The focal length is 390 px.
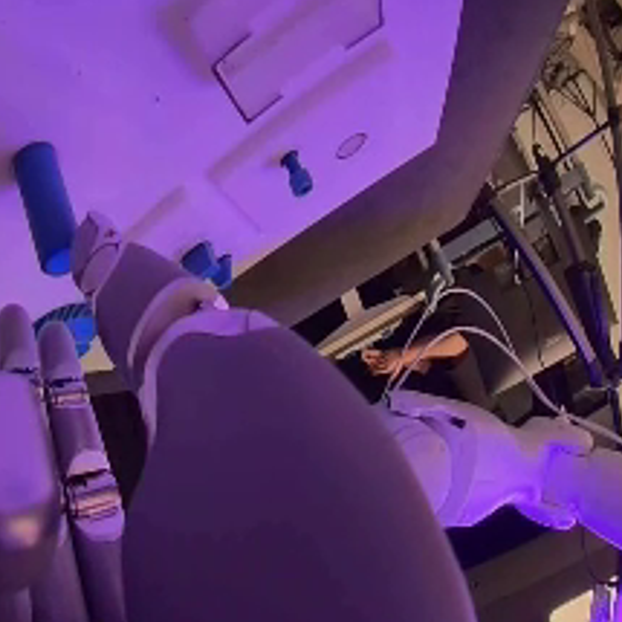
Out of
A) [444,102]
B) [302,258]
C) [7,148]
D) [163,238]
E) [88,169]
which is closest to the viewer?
[7,148]

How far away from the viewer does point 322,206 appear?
33.7 centimetres

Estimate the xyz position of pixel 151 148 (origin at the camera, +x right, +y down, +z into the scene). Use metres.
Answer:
(-0.068, -0.062, 0.166)

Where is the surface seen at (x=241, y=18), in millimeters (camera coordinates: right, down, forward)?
(-17, -79, 121)

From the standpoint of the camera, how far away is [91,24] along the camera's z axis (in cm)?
10.1

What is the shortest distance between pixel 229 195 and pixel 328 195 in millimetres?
109

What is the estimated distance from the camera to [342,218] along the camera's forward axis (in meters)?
0.412

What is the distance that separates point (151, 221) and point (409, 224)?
1.414 ft

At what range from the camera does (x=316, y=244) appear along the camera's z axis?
0.437m

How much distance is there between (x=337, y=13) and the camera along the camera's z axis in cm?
14.1

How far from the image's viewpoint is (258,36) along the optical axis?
13.2 centimetres

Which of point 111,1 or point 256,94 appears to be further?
point 256,94

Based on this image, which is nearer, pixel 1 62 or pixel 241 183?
pixel 1 62

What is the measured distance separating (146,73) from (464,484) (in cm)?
38.0

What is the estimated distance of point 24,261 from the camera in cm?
16.4

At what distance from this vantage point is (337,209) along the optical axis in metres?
0.381

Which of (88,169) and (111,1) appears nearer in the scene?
(111,1)

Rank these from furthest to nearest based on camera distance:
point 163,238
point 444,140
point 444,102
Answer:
point 444,140 → point 444,102 → point 163,238

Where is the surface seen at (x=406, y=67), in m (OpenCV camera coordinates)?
(0.064, -0.117, 0.231)

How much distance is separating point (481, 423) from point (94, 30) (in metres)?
0.426

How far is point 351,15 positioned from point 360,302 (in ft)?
5.299

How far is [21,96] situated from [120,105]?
4.0 cm

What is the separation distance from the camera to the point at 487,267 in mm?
1672
